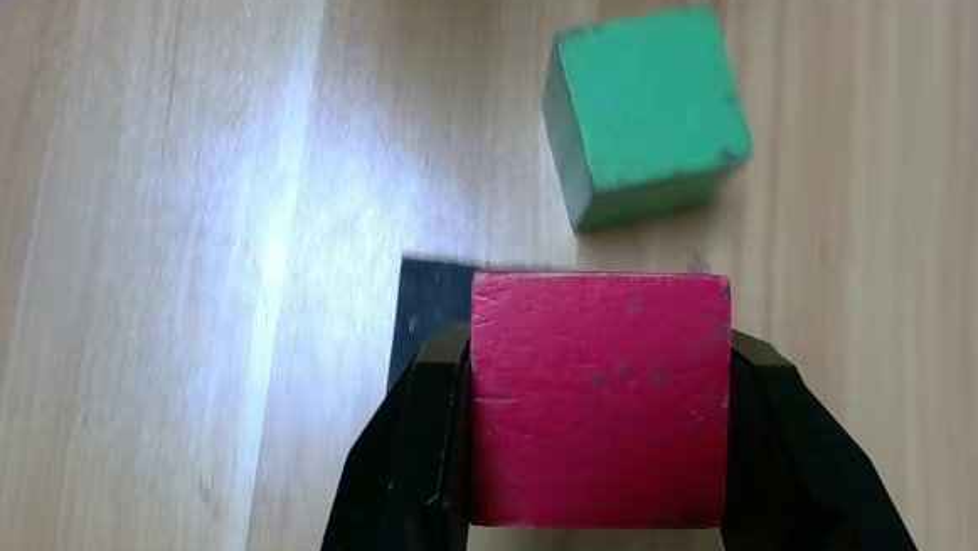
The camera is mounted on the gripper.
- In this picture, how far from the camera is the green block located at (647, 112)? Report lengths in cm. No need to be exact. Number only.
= 16
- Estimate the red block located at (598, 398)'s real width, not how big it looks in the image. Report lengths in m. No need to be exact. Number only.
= 0.04
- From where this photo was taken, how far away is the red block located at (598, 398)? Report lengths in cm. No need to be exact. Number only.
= 10
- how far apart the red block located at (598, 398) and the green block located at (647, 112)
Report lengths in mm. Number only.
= 86
